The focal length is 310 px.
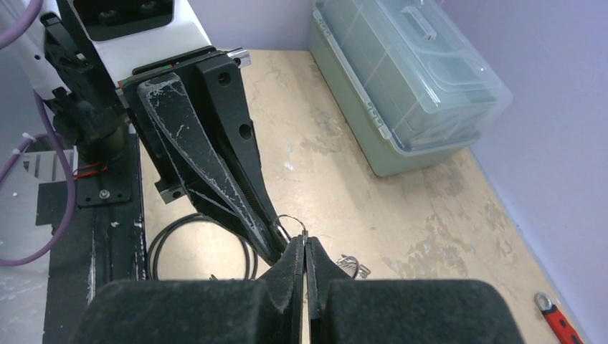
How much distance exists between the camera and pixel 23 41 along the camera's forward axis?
1.071 feet

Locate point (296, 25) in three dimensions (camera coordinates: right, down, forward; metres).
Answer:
(-0.032, -0.356, 0.732)

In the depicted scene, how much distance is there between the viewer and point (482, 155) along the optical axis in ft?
2.465

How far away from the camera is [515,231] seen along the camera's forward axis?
0.660m

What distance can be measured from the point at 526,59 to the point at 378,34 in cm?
34.5

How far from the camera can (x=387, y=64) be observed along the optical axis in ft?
1.728

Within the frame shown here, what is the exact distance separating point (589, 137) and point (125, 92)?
0.720 meters

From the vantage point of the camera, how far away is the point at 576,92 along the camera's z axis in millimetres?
566

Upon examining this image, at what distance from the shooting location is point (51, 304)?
1.234ft

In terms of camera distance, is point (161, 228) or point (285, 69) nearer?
point (161, 228)

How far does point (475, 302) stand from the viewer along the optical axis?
3.3 centimetres

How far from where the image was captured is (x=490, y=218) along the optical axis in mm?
659

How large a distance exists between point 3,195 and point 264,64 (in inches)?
20.07

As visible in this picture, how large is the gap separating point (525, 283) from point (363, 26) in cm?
57.8

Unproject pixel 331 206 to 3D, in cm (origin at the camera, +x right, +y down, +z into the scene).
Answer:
(3.9, 5.4, 56.6)

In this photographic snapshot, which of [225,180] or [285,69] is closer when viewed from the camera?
[225,180]

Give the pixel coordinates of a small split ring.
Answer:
[290, 224]
